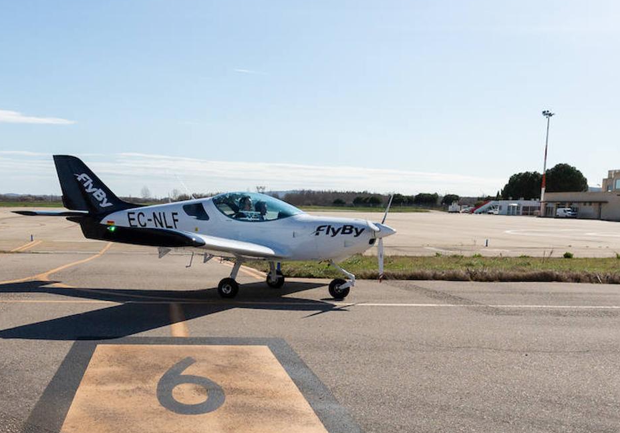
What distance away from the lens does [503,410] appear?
584 cm

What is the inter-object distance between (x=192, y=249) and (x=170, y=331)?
3.44m

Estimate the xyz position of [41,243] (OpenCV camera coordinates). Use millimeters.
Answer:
(-12816, 1312, 26424)

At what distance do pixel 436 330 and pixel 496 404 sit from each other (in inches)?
138

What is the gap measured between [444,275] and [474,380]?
32.0 ft

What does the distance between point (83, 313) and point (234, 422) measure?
5829 millimetres

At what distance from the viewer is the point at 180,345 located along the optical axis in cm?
794

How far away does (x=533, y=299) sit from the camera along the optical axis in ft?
43.5

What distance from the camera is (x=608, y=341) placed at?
9253mm

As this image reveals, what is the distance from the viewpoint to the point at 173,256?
2206 centimetres

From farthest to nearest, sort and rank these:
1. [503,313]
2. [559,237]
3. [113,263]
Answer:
[559,237] → [113,263] → [503,313]

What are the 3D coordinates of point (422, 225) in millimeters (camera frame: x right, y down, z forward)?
(10857, 944, 55134)

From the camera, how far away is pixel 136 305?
11099 millimetres

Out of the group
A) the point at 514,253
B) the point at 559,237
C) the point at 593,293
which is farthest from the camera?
the point at 559,237

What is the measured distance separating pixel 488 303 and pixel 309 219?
14.2ft

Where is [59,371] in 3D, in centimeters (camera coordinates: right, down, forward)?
(-299, 185, 656)

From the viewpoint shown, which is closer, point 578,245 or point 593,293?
point 593,293

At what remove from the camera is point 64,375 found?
6.42 metres

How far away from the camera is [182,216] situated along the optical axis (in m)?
13.1

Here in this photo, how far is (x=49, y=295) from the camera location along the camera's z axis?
11.8 metres

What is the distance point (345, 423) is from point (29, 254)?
1883 cm

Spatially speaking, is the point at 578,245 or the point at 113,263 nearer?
the point at 113,263

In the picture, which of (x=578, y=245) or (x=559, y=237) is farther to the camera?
(x=559, y=237)
